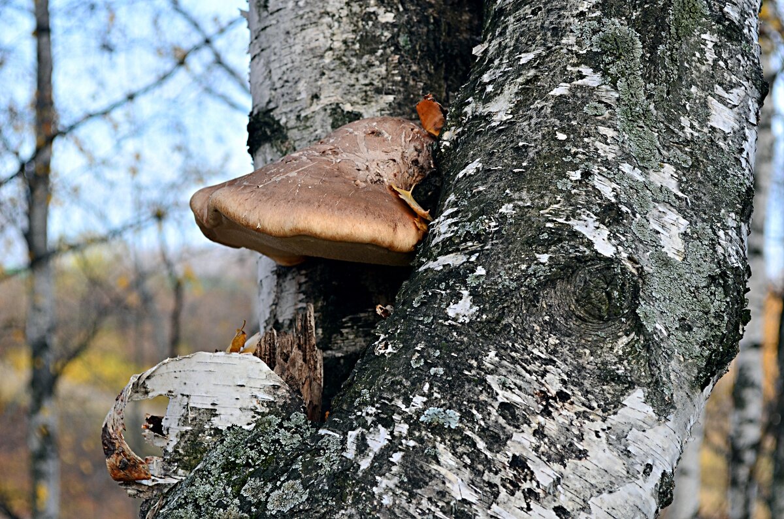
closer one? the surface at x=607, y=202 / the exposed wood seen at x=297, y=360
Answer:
the surface at x=607, y=202
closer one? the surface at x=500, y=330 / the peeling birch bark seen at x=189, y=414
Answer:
the surface at x=500, y=330
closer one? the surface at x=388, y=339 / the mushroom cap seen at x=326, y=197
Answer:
the surface at x=388, y=339
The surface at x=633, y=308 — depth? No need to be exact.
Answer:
0.48 m
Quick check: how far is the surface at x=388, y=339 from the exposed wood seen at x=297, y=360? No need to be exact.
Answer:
0.11 m
